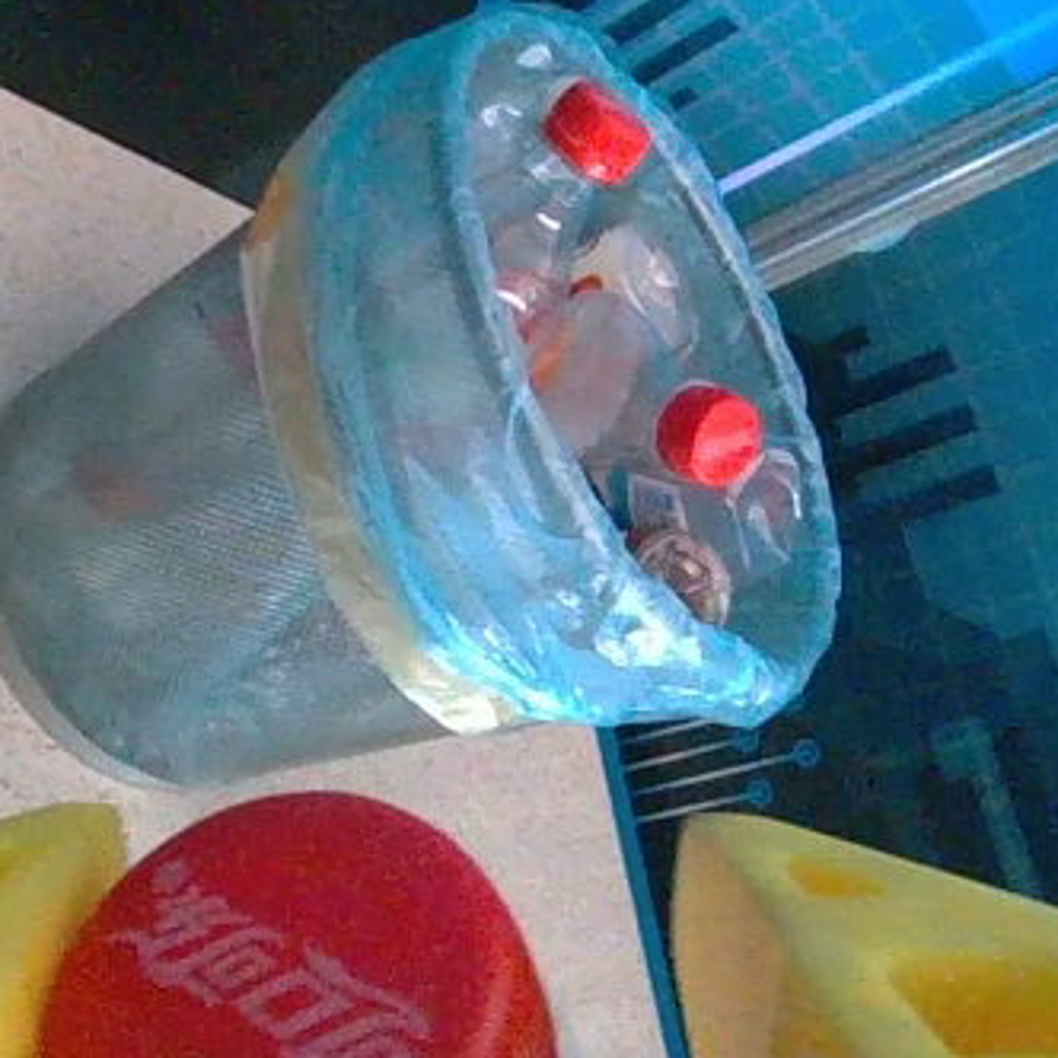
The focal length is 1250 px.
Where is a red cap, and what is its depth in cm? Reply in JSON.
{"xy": [294, 999], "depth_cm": 7.2}
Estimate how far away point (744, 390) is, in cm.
55.5
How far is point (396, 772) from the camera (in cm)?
68.9
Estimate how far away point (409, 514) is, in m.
0.375
